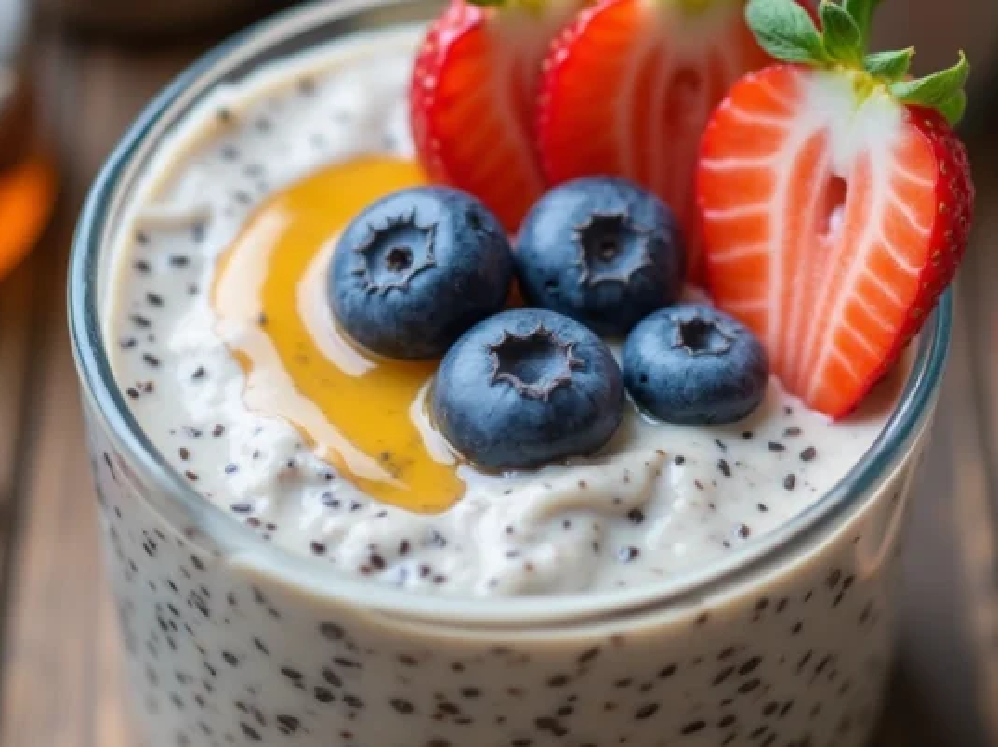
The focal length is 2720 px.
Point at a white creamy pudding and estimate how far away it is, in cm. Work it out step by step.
Position in the image: (313, 441)
Opposite edges: (129, 218), (714, 558)
Size in pixels = √((714 - 129)² + (558 - 218)²) = 677 px
Physical size ≈ 6.0 cm
Depth = focal length · physical size / size in pixels = 2720 · 6.0 / 677 = 24.1 cm
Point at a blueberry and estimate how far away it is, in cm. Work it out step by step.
Position in the image: (526, 391)
Opposite edges: (432, 402), (619, 381)
Size in pixels = √((619 - 432)² + (402 - 381)²) = 188 px
Physical size ≈ 1.6 cm
Depth = focal length · physical size / size in pixels = 2720 · 1.6 / 188 = 23.1 cm
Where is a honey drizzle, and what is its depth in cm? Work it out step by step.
Position in the image: (313, 346)
Opposite edges: (272, 197), (398, 506)
Size in pixels = √((398 - 272)² + (506 - 197)²) = 334 px
Physical size ≈ 3.1 cm
Depth = focal length · physical size / size in pixels = 2720 · 3.1 / 334 = 25.2 cm
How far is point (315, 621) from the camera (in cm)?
22.9
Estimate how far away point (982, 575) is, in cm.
30.3
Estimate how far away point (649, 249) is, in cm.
24.7
